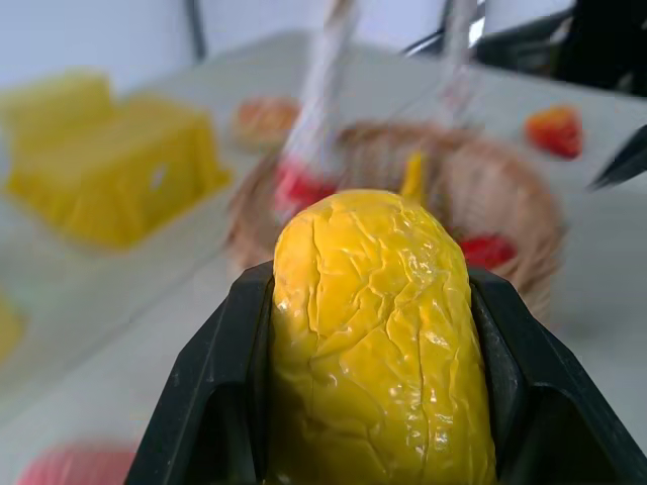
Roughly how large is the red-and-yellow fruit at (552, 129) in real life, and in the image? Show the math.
Physical span ≈ 5.6 cm
Opposite edges: (552, 107), (552, 155)
Span in pixels = 155 − 107 = 48 px
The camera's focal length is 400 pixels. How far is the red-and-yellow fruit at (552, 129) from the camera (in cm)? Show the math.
Depth = focal length × physical span / span in pixels = 400 × 5.6 / 48 = 46.7 cm
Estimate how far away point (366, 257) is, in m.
0.075
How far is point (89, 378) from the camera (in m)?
0.260
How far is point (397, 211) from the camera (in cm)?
8.4
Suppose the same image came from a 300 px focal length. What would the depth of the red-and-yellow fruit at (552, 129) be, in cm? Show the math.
Depth = focal length × physical span / span in pixels = 300 × 5.6 / 48 = 35.0 cm
